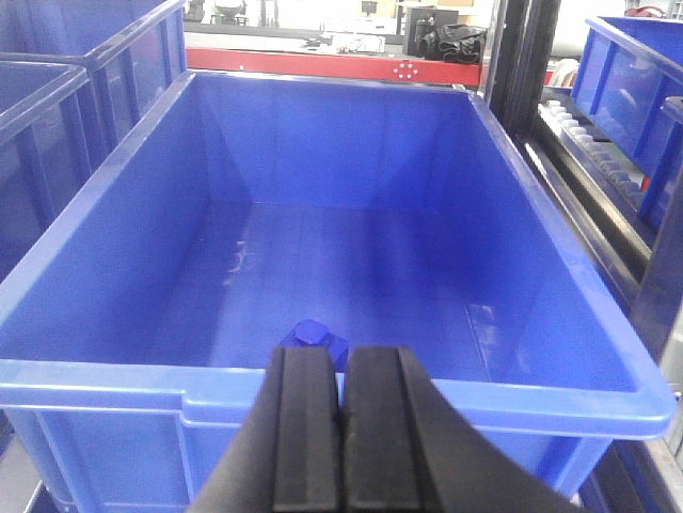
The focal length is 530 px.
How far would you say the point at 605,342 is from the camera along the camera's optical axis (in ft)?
0.977

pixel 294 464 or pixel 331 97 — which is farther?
pixel 331 97

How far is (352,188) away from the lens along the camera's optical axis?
2.258ft

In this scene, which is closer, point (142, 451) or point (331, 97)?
point (142, 451)

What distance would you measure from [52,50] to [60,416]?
0.862m

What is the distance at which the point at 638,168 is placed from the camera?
0.791 m

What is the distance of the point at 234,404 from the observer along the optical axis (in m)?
0.242

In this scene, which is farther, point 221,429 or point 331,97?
point 331,97

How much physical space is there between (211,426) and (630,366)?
0.212 meters

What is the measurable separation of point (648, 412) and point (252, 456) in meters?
0.238

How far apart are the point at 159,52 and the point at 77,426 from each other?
710 millimetres

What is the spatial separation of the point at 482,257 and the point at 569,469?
25.2 centimetres

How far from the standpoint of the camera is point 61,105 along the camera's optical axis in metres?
0.566

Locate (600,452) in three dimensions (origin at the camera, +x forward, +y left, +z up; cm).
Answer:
(28.1, -13.6, -11.3)

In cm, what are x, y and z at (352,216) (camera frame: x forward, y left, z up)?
(68.8, -1.4, 2.9)

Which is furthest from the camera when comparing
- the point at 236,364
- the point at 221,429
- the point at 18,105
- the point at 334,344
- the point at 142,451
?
the point at 18,105

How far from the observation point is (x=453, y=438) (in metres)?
0.079

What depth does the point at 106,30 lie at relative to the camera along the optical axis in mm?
924

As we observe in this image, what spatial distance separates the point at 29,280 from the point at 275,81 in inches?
15.62

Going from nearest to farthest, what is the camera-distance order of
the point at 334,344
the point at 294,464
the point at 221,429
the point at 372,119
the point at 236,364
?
the point at 294,464
the point at 221,429
the point at 334,344
the point at 236,364
the point at 372,119

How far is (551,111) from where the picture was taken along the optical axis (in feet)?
3.522

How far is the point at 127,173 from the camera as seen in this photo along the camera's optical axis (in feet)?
1.394

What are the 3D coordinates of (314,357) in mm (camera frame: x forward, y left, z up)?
(106, 5, -24)
